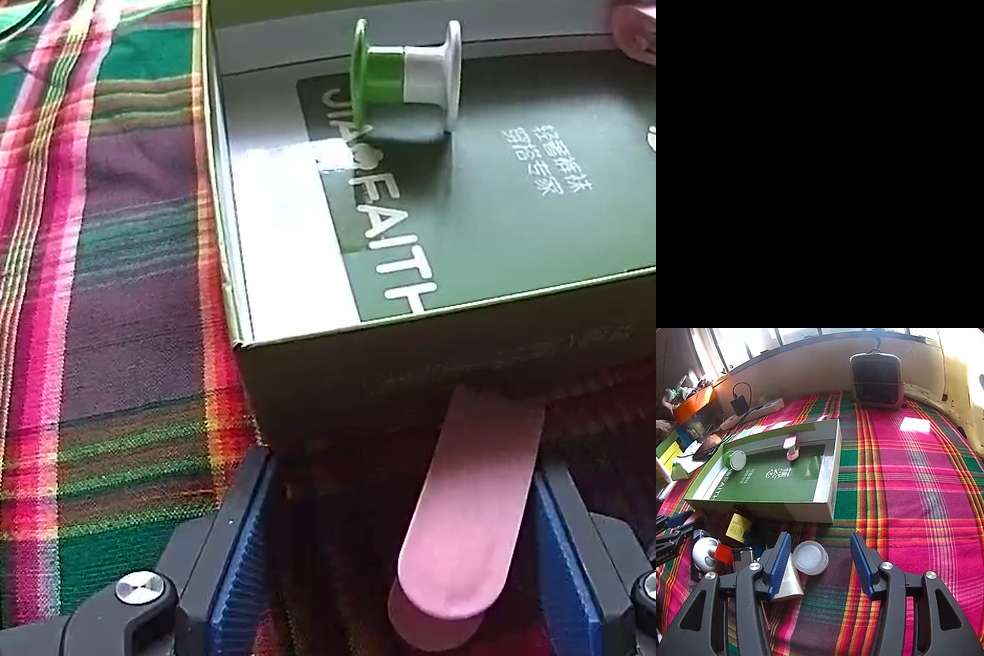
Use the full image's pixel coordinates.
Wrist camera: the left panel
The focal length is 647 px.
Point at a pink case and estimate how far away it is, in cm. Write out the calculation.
Location: (470, 524)
Edges: (414, 509), (518, 537)
Size in the image = √((518 − 414)² + (537 − 509)²) = 108 px
True size ≈ 1.8 cm
Depth = focal length × true size ÷ size in the image = 647 × 1.8 ÷ 108 = 10.8 cm
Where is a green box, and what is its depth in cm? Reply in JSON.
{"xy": [504, 356], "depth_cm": 12.6}
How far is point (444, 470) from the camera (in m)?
0.112
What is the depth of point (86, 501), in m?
0.124
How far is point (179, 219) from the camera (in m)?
0.174
